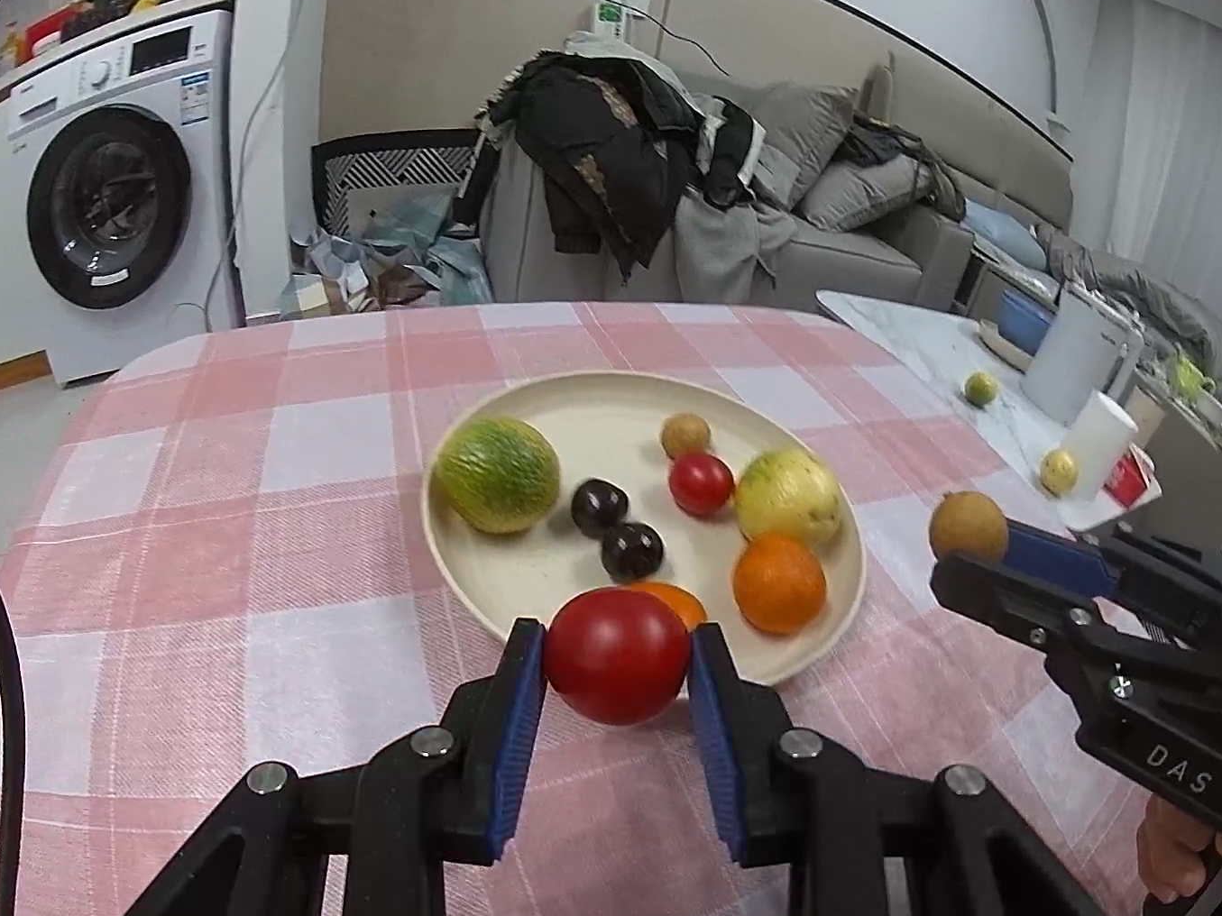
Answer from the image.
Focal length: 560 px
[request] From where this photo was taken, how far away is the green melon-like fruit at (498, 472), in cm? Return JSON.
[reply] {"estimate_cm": 20.7}
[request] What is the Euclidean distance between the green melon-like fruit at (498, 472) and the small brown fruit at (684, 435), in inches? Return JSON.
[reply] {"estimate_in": 4.2}
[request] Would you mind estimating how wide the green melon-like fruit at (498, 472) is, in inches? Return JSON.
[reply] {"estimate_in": 2.0}
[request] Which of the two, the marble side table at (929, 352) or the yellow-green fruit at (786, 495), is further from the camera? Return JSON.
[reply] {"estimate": "marble side table"}
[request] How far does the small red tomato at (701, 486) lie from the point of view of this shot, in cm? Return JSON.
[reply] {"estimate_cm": 24.7}
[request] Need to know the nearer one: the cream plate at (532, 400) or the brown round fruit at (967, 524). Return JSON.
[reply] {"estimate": "brown round fruit"}
